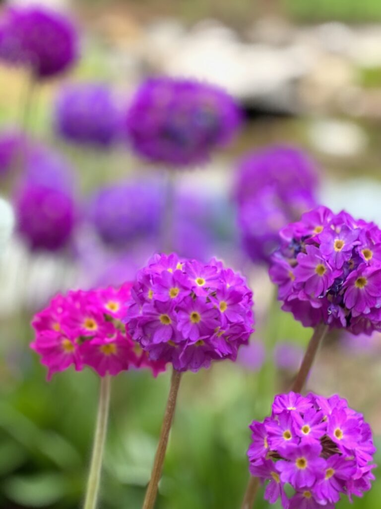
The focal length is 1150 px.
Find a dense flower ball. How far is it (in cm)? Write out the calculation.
Location: (88, 334)
Edges: (32, 322), (164, 363)
Size in pixels = sqrt((164 - 32)**2 + (363 - 322)**2) = 138 px
Physical size ~ 6.1 cm
Depth = focal length * physical size / size in pixels = 1150 * 6.1 / 138 = 50.8 cm
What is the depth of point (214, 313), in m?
0.451
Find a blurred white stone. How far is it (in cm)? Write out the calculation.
Location: (338, 137)
Edges: (309, 131), (366, 143)
Size in pixels = sqrt((366 - 309)**2 + (143 - 131)**2) = 58 px
Physical size ~ 12.0 cm
Depth = focal length * physical size / size in pixels = 1150 * 12.0 / 58 = 237.9 cm
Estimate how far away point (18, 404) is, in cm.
99.2
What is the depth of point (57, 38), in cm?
91.9
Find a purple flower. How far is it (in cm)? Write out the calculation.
Location: (189, 312)
Edges: (132, 296), (252, 329)
Size in pixels = sqrt((252 - 132)**2 + (329 - 296)**2) = 124 px
Physical size ~ 4.9 cm
Depth = focal length * physical size / size in pixels = 1150 * 4.9 / 124 = 45.4 cm
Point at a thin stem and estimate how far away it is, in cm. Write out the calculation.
Location: (309, 357)
Edges: (294, 391), (323, 323)
Size in pixels = sqrt((323 - 294)**2 + (391 - 323)**2) = 74 px
Physical size ~ 3.2 cm
Depth = focal length * physical size / size in pixels = 1150 * 3.2 / 74 = 49.7 cm
